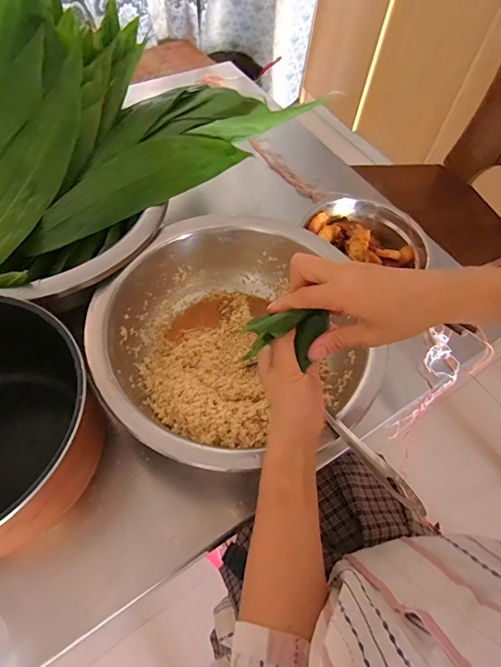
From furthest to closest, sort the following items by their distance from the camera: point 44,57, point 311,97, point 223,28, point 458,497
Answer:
point 311,97, point 223,28, point 458,497, point 44,57

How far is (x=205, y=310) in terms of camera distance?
1.857 ft

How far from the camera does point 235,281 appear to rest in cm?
58.2

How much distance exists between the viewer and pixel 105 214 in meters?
0.510

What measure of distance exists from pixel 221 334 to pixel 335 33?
6.398 feet

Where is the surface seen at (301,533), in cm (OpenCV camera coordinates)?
(4.0, 16.0, 32.3)

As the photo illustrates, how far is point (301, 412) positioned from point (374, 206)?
16.43 inches

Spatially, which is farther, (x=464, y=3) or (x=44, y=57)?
(x=464, y=3)

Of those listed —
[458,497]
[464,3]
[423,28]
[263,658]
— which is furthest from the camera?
[423,28]

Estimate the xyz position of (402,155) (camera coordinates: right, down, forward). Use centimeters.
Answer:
(64.4, -75.4, 171.8)

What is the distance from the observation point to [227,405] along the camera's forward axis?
41.9 cm

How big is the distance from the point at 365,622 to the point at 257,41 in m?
1.872

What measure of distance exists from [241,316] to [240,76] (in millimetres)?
642

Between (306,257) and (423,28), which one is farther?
(423,28)

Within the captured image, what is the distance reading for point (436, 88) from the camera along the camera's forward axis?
58.23 inches

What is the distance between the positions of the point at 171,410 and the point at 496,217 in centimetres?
106.9

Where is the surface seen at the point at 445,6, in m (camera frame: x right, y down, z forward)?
(0.613, -1.031, 1.274)

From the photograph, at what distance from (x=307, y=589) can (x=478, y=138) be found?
1.193 m

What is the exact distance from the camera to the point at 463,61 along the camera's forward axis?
1354mm

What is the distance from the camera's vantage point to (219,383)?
0.453 metres

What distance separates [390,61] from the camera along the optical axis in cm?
150.8

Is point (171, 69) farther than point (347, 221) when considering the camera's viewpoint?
Yes

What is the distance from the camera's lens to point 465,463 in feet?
3.674
